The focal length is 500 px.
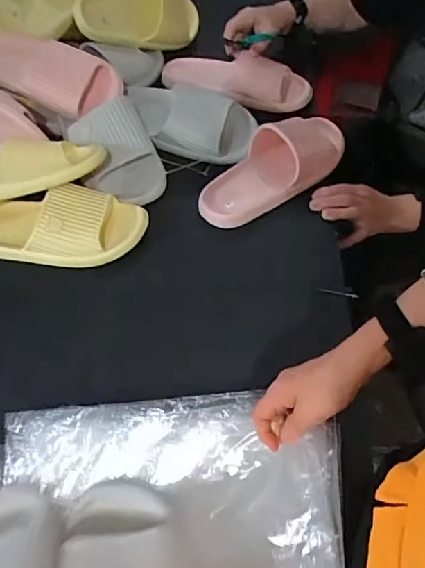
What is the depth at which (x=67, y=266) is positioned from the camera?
2.199ft

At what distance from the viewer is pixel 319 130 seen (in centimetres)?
77.4

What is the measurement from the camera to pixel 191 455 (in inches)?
18.98

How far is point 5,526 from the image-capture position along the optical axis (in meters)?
0.446

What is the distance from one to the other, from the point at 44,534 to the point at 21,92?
0.673 metres

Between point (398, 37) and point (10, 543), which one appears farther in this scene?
point (398, 37)

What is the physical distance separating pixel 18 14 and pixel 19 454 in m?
0.792

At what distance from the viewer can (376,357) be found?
0.417m

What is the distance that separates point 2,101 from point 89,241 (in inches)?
10.88

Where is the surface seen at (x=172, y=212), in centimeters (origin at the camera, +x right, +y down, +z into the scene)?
(-5.7, -10.2, 71.2)

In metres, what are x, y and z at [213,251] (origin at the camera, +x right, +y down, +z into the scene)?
(0.002, -0.045, 0.674)

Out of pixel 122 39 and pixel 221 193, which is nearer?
pixel 221 193

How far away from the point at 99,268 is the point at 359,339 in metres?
0.370

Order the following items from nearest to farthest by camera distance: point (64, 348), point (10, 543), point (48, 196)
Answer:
point (10, 543) → point (64, 348) → point (48, 196)

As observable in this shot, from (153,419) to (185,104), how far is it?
1.715 ft

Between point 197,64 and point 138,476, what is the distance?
28.72 inches

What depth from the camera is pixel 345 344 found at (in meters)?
0.431

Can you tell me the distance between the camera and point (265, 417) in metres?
0.460

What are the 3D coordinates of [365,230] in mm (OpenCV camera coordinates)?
(224, -77, 719)

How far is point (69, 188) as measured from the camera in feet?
2.215

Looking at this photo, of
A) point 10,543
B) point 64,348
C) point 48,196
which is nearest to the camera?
point 10,543

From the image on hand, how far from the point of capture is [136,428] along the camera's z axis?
50.0 centimetres

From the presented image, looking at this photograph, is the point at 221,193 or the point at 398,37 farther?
the point at 398,37
